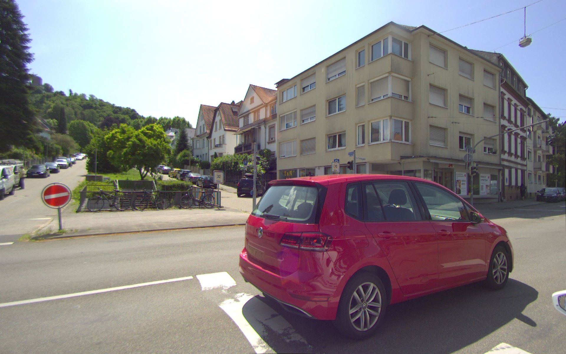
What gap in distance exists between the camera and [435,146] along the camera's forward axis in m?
21.9

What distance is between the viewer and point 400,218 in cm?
322

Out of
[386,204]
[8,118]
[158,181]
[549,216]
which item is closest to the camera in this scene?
[386,204]

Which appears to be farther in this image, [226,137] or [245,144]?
[226,137]

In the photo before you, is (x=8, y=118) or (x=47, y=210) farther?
(x=8, y=118)

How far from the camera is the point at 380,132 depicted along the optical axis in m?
20.8

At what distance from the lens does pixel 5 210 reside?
13.1 m

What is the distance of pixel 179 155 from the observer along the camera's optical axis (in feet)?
194

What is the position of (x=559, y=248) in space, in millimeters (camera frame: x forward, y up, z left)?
(6757, -1548, -6397)

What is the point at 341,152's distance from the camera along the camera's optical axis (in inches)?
944

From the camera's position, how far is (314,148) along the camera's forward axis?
27.1 m

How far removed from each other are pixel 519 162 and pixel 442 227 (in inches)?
1620

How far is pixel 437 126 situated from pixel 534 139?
32911 millimetres

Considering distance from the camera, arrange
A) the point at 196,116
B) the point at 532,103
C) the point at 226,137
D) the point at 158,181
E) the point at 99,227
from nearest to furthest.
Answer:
1. the point at 99,227
2. the point at 158,181
3. the point at 532,103
4. the point at 226,137
5. the point at 196,116

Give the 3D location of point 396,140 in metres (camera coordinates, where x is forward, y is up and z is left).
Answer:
(20.44, 2.61, -7.85)

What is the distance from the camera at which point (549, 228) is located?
9462mm

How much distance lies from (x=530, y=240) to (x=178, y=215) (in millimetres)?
11175

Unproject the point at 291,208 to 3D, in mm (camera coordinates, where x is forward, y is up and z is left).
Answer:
(2580, -250, -62)

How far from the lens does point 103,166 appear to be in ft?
140

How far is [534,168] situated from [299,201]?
52.9m

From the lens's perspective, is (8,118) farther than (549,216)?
Yes

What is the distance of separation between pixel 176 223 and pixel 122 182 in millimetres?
22747

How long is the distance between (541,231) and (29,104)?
52972 mm
